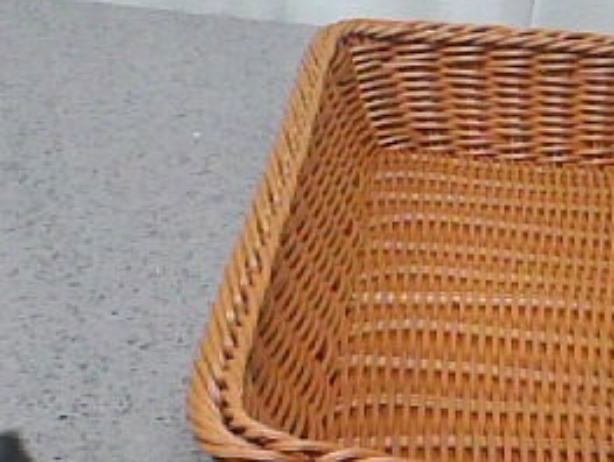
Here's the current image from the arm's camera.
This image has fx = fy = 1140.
(1) The spot at (295, 213) or the spot at (204, 239): which one is farther away from the camera? Return JSON.
Solution: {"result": "spot at (204, 239)"}
(2) Is the spot at (547, 446) or is the spot at (412, 297) the farther one from the camera? Return JSON.
Solution: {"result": "spot at (412, 297)"}
(3) What's the straight distance from the spot at (346, 148) over to the spot at (561, 234)? Measure in centimetres. Return JSON.
Solution: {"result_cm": 10.5}
(4) Could you tell me how far apart the spot at (204, 239) and the spot at (412, 297) really are? Measure in centimetres. Return JSON.
Solution: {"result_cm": 10.4}
(5) 100 cm — is the spot at (561, 234) closer than that to the camera? Return JSON.
Solution: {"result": true}
(6) Need depth of the spot at (47, 159) from the camera. Measure in centimetres. Return JSON.
Solution: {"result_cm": 56.9}
(7) Work out how far the spot at (547, 446) is from the spot at (295, 213). Measure in centimetres. Return JSON.
Solution: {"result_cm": 12.4}
